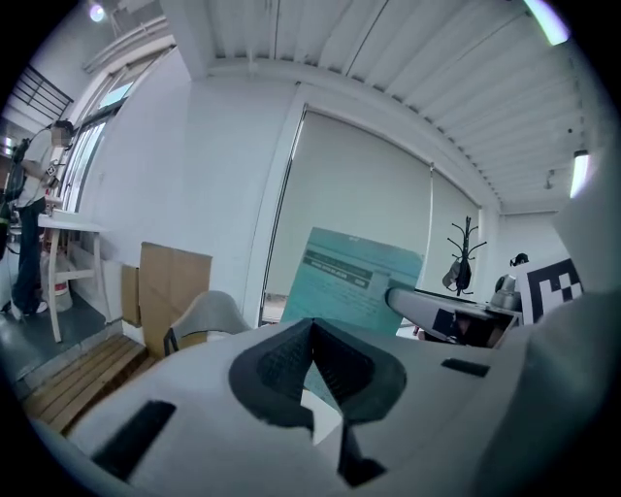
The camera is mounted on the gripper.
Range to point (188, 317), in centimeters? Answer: 68.6 cm.
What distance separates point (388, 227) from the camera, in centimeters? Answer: Looks like 135.8 cm.
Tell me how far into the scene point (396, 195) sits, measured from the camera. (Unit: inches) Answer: Somewhere near 53.8 in.
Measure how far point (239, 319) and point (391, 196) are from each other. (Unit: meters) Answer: Estimated: 1.730 m.
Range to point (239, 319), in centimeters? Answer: 84.6 cm from the camera.
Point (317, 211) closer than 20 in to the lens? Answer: Nope
